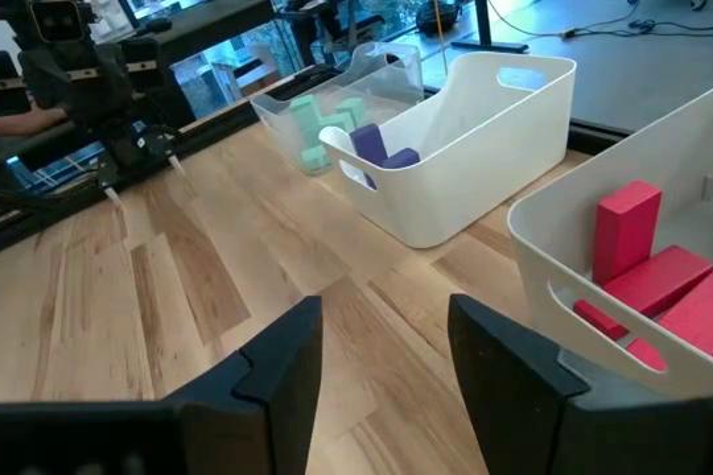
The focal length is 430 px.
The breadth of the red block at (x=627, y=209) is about 3 centimeters.
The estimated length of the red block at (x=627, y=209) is 6 centimeters.
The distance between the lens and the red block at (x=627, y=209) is 22 centimeters.
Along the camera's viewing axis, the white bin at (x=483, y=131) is 31 centimeters out.
